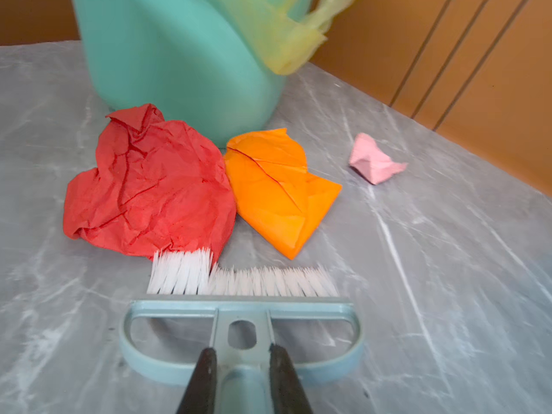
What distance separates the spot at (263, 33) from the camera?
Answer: Roughly 18.7 cm from the viewpoint.
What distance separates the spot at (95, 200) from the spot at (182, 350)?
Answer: Roughly 8.9 cm.
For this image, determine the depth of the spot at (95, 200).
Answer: Somewhere near 15.0 cm.
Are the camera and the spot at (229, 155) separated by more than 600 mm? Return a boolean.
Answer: false
